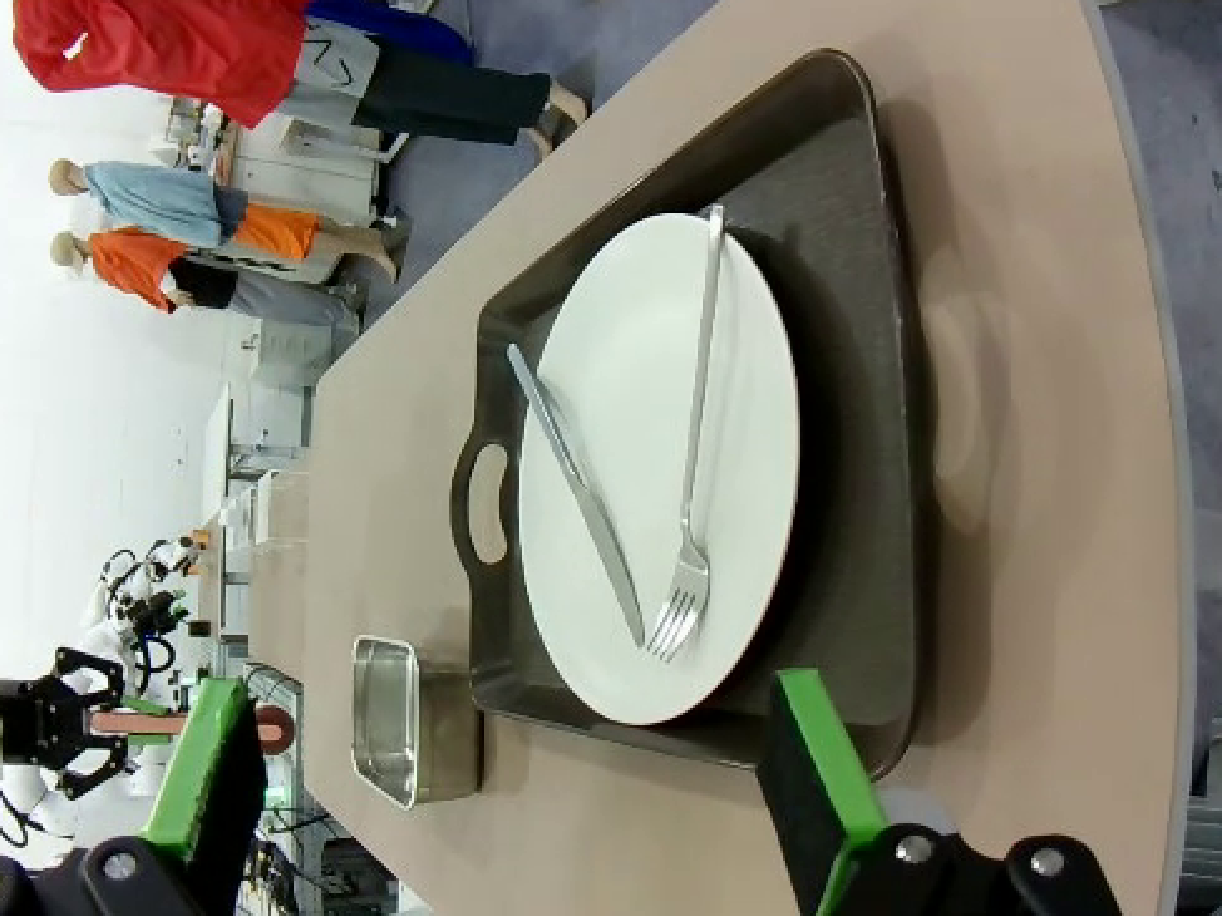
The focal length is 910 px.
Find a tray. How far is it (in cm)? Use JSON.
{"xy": [794, 161], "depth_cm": 40.1}
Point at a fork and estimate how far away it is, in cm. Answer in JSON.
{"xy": [688, 591], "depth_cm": 42.4}
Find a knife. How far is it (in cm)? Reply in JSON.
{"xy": [593, 513], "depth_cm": 50.8}
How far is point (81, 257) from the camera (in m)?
4.258
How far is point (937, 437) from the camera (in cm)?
31.8
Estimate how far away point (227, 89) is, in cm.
217.1
